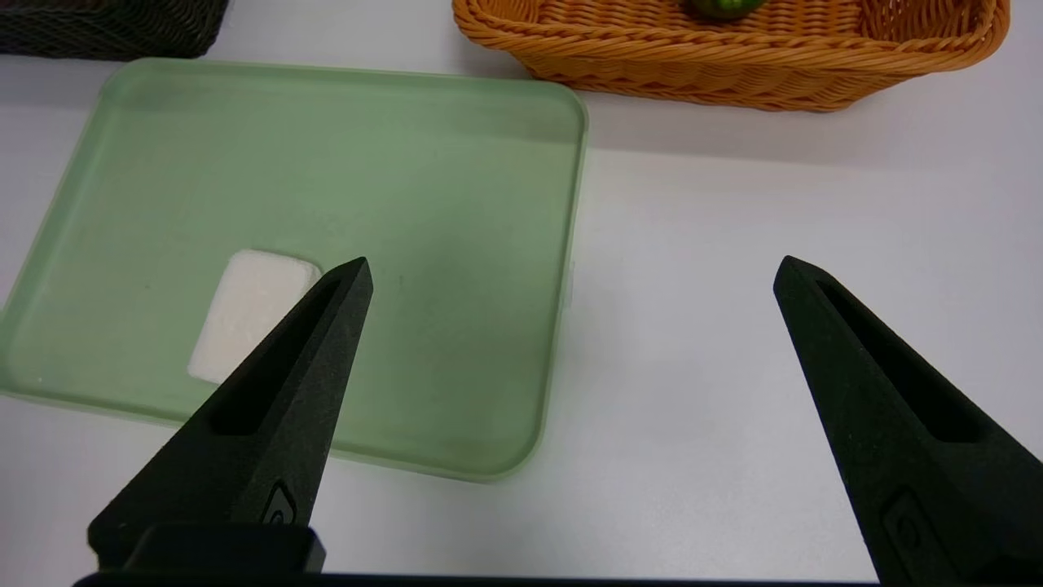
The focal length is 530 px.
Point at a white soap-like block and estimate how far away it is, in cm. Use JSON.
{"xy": [266, 280], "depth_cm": 32.9}
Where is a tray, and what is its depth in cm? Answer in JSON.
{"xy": [323, 165], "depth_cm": 38.4}
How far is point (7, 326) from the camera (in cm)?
36.6
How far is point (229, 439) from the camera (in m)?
0.07
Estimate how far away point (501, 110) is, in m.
0.38
